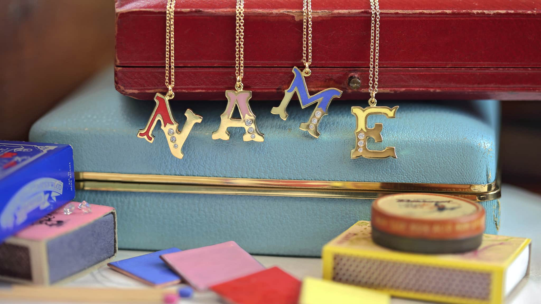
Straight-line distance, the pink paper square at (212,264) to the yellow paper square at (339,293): 4.3 cm.
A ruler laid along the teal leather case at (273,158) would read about 15.5 cm.
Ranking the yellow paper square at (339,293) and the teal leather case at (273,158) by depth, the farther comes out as the teal leather case.
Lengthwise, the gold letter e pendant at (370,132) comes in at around 1.9 cm.
